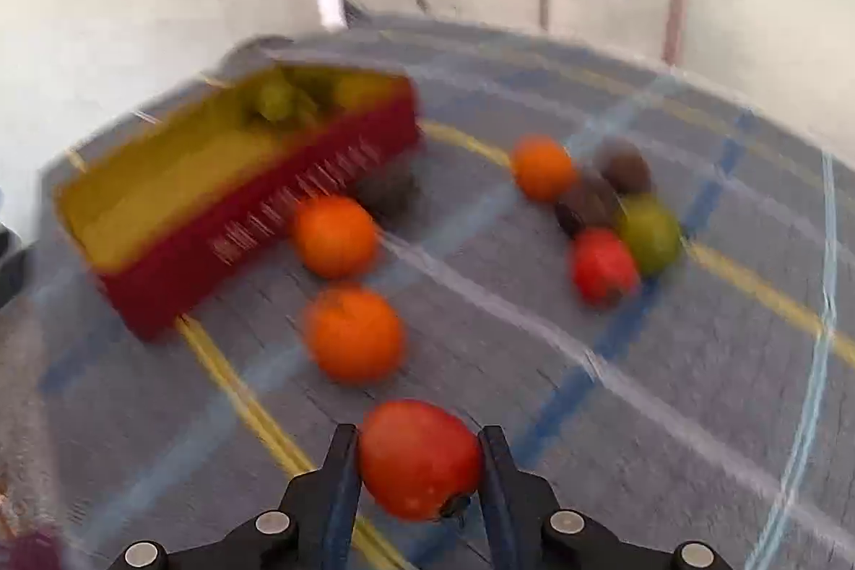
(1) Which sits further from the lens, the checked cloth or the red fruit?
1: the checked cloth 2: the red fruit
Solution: 1
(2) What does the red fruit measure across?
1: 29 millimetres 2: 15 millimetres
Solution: 1
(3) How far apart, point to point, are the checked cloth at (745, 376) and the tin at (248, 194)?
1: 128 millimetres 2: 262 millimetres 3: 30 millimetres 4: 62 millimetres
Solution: 2
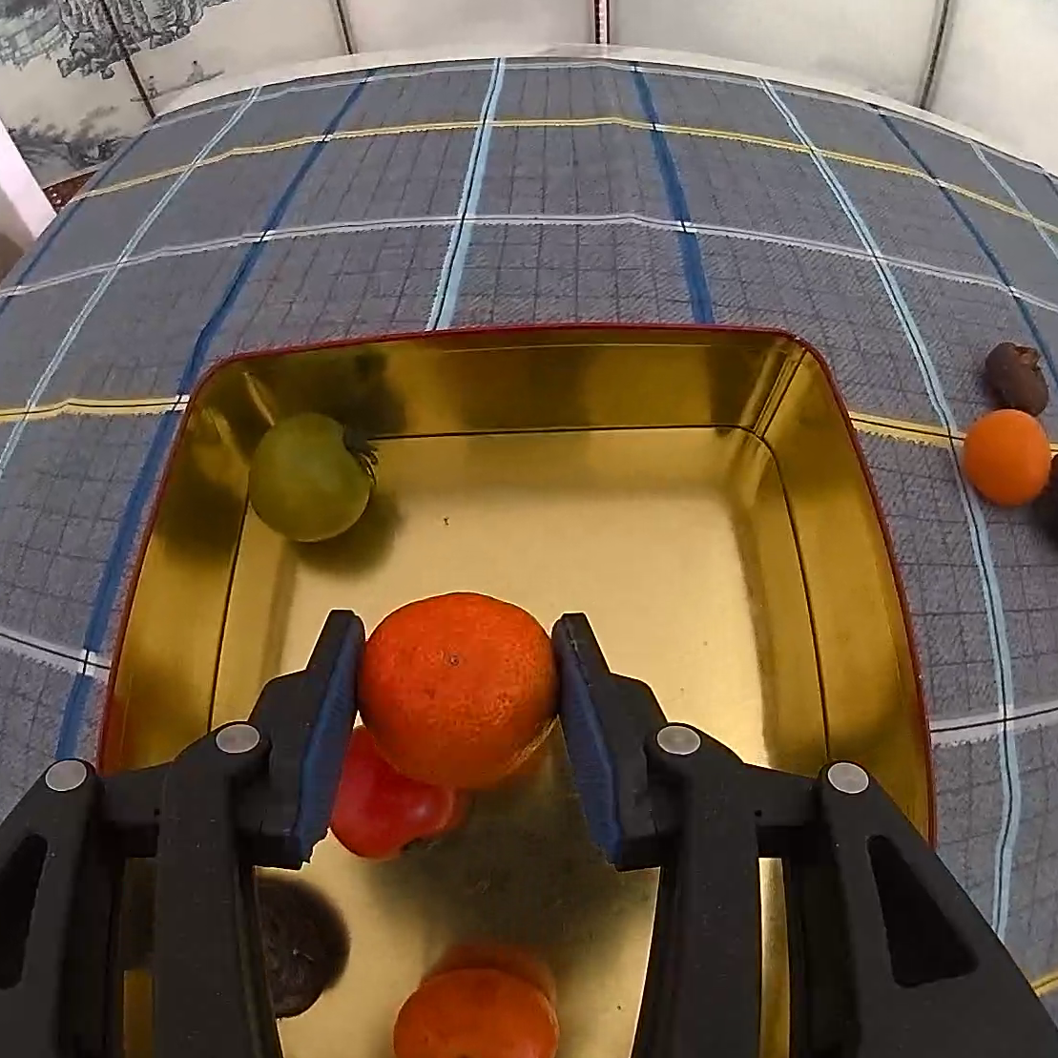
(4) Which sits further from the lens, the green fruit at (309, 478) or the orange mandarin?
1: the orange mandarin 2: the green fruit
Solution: 2
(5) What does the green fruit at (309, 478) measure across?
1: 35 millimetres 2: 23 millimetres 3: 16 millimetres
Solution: 1
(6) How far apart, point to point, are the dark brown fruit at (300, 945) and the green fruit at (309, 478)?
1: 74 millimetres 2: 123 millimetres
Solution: 2
